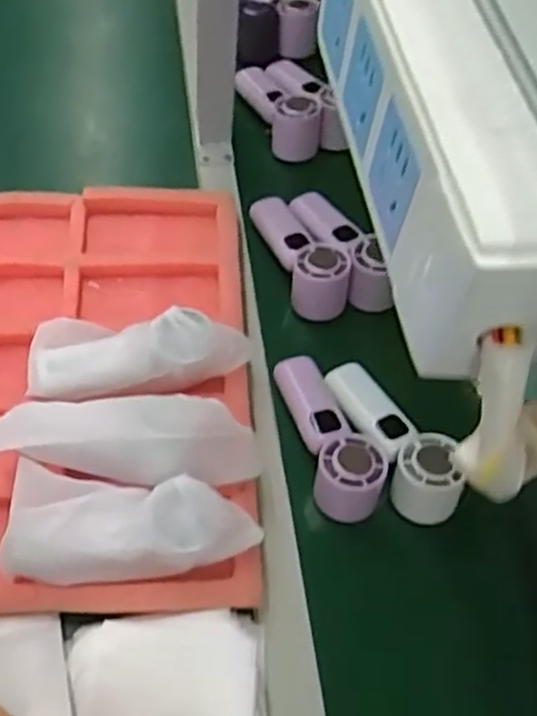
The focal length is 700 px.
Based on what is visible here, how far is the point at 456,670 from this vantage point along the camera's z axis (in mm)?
640

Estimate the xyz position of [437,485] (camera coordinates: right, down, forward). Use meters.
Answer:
(0.128, 0.101, 0.562)

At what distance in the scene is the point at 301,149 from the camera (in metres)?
0.816

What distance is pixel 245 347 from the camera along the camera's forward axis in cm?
60.1

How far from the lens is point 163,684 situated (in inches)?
18.55

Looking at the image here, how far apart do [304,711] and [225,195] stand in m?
0.494

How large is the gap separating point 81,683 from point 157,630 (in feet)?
0.211

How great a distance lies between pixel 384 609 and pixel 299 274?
1.060 ft

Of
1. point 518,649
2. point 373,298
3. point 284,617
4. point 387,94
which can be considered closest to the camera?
point 387,94

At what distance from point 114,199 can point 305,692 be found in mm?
505

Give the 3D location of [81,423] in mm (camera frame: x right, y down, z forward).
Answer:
(-147, 52, 528)

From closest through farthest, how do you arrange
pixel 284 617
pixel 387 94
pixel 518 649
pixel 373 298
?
pixel 387 94, pixel 284 617, pixel 518 649, pixel 373 298

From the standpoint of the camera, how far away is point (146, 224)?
2.404 feet

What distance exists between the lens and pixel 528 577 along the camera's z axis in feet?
2.083

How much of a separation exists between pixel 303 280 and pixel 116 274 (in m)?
0.184

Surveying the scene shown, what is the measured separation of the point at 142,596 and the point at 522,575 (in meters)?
0.337

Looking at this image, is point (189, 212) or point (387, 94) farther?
point (189, 212)

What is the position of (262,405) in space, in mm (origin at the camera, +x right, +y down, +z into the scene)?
(-8, 44, 634)

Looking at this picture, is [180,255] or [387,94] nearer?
[387,94]

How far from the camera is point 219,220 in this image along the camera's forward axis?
29.06 inches

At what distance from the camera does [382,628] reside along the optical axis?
0.659m

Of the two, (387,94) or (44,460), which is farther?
(44,460)

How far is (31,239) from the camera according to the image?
0.701 metres
